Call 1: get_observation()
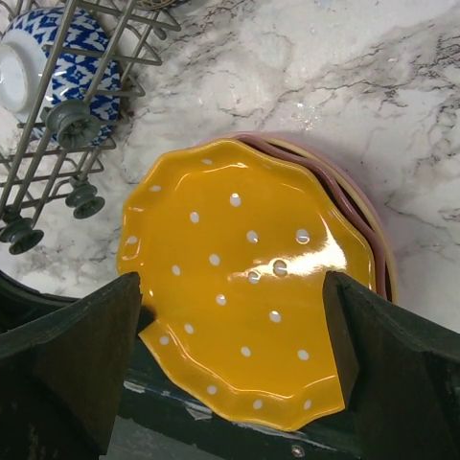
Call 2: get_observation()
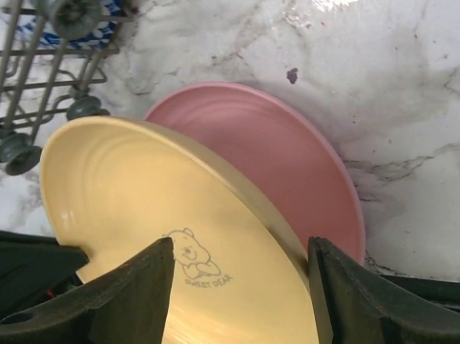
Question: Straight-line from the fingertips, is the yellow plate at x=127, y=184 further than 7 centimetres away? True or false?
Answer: True.

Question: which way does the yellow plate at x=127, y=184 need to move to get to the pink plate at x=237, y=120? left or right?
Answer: Right.

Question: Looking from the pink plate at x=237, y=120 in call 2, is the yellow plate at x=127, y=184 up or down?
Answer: Down.

